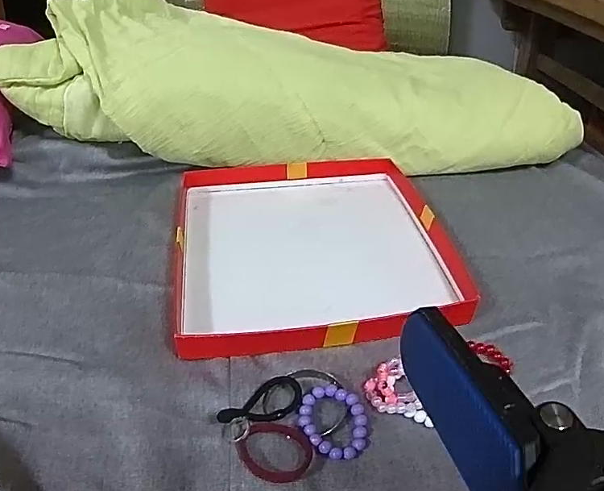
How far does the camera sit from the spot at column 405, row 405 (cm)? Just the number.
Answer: 36.6
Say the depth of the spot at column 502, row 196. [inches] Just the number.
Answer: 24.6
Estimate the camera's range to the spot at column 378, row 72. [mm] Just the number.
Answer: 649
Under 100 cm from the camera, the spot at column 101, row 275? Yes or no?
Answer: yes
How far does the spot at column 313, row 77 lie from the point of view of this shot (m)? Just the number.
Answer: 0.614
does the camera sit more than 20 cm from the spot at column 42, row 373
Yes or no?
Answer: yes
